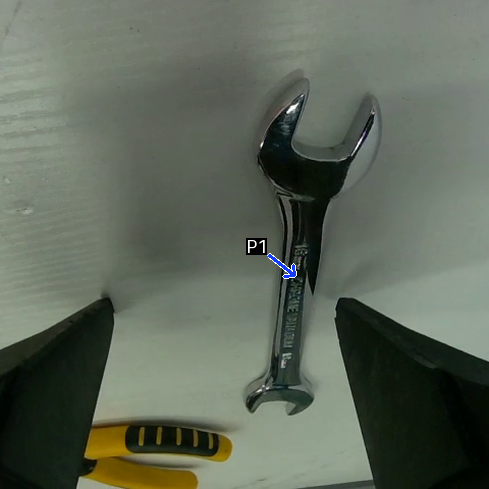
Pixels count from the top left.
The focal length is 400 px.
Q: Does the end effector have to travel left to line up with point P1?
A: no
